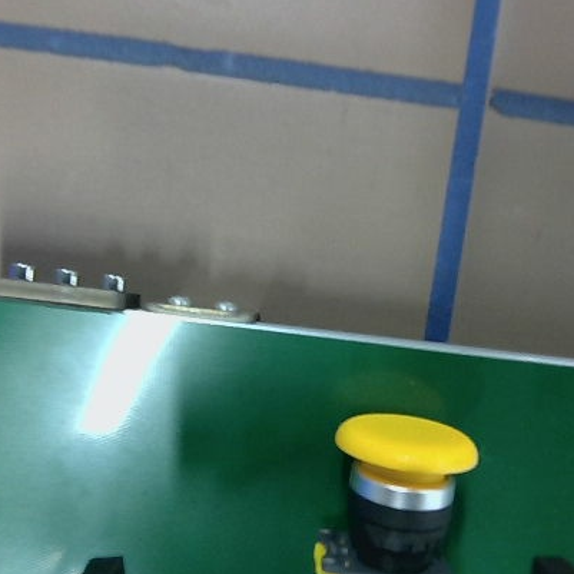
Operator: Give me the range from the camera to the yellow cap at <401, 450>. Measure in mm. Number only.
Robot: 207
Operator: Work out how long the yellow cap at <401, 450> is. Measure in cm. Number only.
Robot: 4.5
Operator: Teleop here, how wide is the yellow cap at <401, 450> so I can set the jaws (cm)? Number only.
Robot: 2.2
